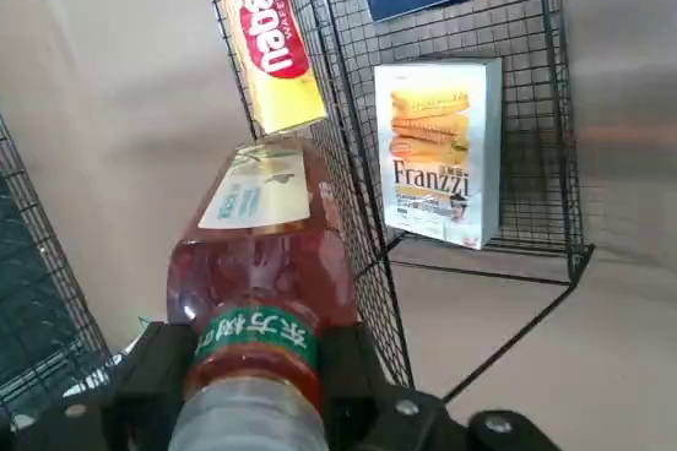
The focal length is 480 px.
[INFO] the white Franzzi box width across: 102 mm.
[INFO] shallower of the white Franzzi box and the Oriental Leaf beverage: The Oriental Leaf beverage.
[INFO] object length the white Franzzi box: 158 mm.
